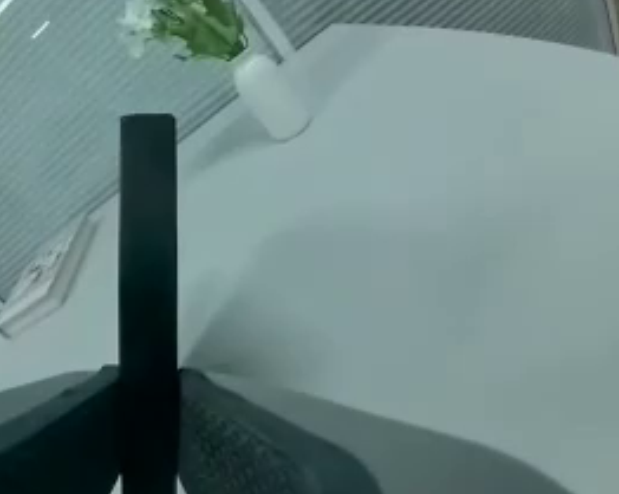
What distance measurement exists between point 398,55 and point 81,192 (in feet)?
2.377

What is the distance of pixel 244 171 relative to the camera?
1.533 ft

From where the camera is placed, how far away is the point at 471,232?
0.242 meters

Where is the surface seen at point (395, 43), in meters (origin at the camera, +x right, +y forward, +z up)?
(0.137, 0.481, 0.272)

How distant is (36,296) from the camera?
0.456m

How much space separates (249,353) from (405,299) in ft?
0.369

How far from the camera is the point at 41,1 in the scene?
1.532 feet

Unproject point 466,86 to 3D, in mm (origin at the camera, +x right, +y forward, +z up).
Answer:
(158, 338, 143)

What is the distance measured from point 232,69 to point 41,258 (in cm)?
56.3

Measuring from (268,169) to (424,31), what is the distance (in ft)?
0.934

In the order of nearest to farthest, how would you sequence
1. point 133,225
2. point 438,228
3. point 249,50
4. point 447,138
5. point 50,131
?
point 133,225, point 438,228, point 447,138, point 249,50, point 50,131

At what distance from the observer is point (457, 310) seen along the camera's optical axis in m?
0.213

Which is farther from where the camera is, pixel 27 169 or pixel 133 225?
pixel 27 169

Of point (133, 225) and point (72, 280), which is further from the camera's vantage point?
point (72, 280)

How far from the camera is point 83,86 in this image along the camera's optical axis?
1.960ft

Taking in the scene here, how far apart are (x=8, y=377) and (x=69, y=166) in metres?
0.505

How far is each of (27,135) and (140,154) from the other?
0.793m

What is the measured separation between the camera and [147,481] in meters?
0.100

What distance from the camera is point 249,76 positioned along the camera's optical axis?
392 mm

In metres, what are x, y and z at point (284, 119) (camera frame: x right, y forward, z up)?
(-0.024, 0.436, 0.157)

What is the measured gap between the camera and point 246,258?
33.8 cm

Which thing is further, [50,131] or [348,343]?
[50,131]

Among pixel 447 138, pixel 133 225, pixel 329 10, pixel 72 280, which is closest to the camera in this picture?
pixel 133 225
